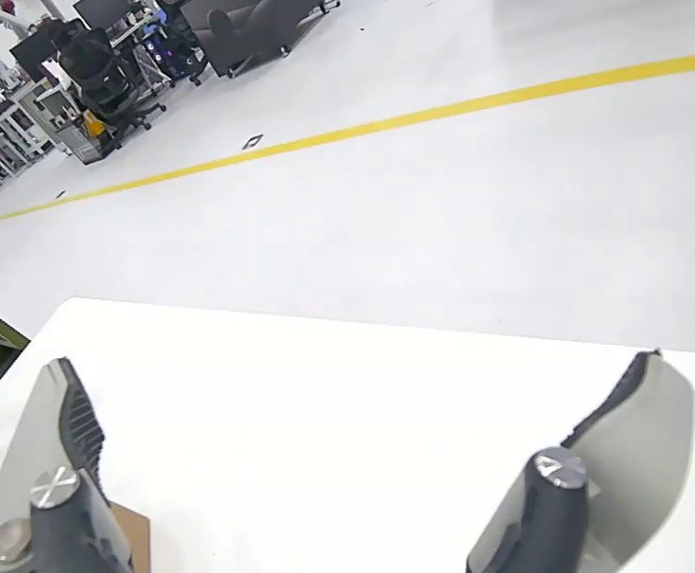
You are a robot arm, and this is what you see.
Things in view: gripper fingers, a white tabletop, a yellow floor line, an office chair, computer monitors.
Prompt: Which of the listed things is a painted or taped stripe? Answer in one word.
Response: Line

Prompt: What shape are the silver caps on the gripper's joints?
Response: Round, like discs

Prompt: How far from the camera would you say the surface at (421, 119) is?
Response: The distance between the lens and the surface at (421, 119) is 1.93m.

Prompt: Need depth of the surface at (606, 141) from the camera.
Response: The range from the camera to the surface at (606, 141) is 1.36m.

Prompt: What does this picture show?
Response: A robot gripper's two open fingers are over a white table, with a pale floor crossed by a yellow line and office chairs and desks in the background.

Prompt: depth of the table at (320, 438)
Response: Relative to the camera, the table at (320, 438) sits at a depth of 0.34m.

